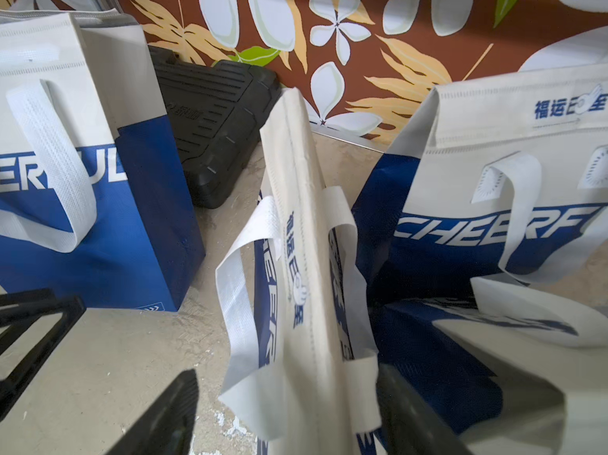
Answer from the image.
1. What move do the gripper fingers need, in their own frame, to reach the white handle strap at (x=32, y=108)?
17.3 centimeters left, then 7.9 centimeters up, then 13.0 centimeters forward
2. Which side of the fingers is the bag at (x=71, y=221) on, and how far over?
17.4 centimeters left
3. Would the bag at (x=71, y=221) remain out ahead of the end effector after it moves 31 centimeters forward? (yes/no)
no
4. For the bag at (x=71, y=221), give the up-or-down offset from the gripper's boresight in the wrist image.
0.2 centimeters up
